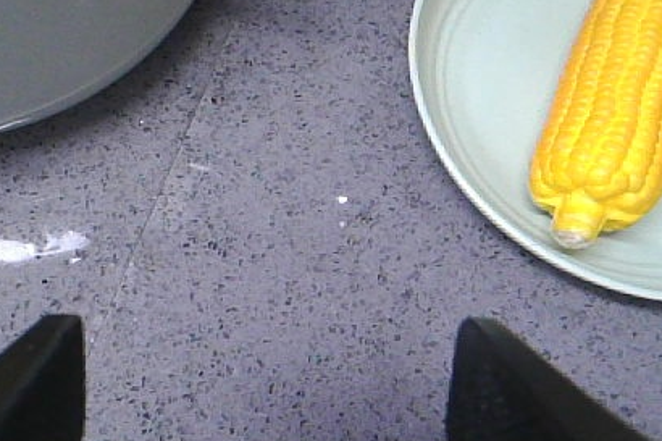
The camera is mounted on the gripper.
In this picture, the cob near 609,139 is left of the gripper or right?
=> Right, I think.
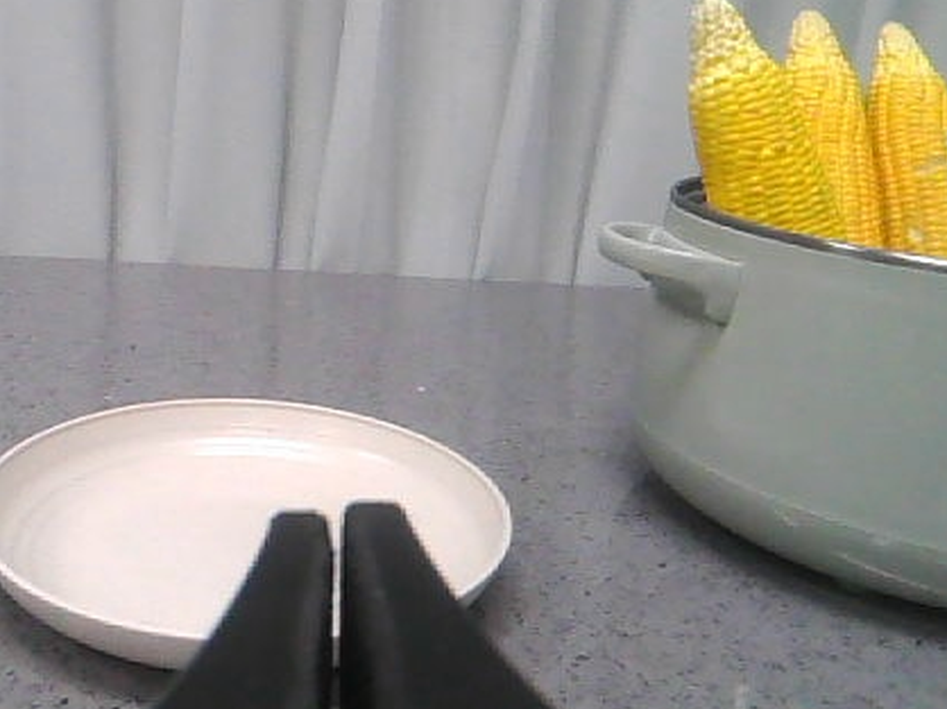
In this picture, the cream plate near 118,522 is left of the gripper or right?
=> Left, I think.
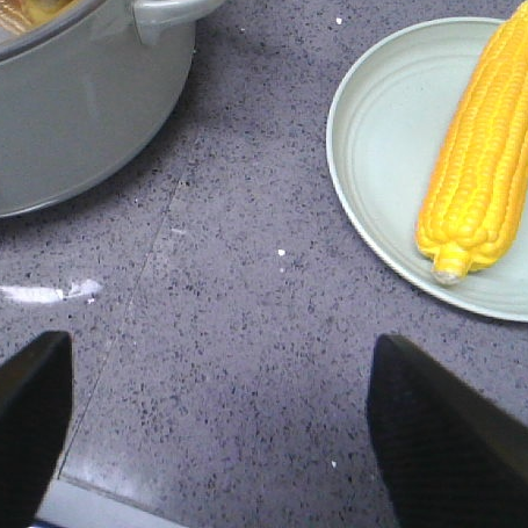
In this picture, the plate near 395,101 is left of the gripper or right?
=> Right, I think.
